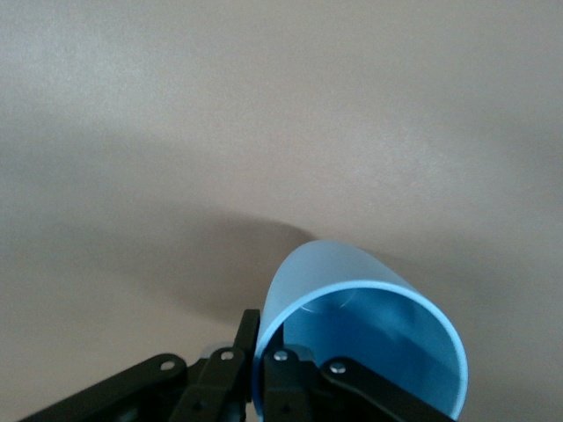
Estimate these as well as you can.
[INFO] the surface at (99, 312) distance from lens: 249mm
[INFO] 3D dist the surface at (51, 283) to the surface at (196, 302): 105mm
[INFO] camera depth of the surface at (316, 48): 227mm
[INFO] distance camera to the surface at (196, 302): 251mm
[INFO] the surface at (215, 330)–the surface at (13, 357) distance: 152mm
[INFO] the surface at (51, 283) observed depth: 245mm
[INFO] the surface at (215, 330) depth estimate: 255mm
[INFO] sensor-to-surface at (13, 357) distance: 252mm
